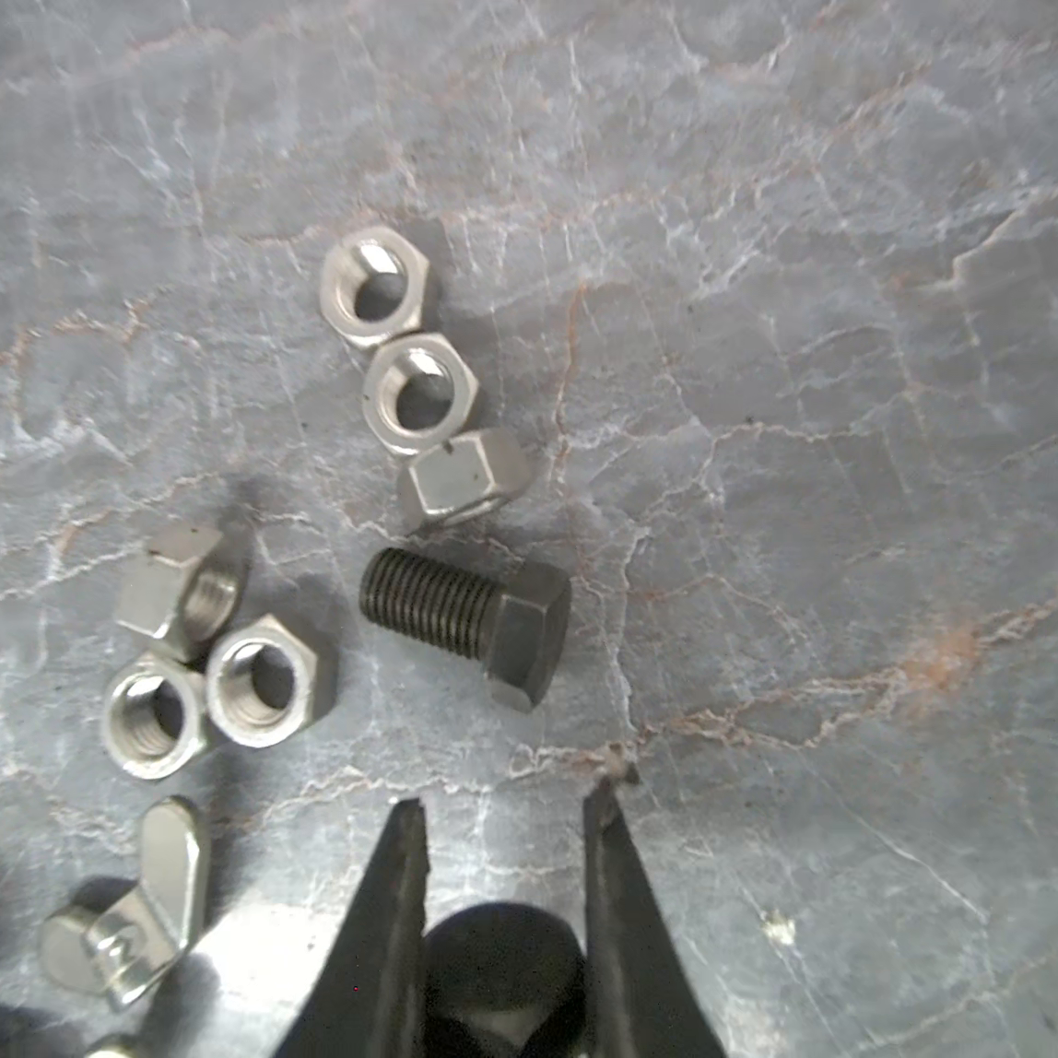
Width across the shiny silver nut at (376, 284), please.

2.6 centimetres

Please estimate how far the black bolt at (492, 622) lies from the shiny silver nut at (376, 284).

7.9 centimetres

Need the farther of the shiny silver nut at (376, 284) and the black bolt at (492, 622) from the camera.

The shiny silver nut

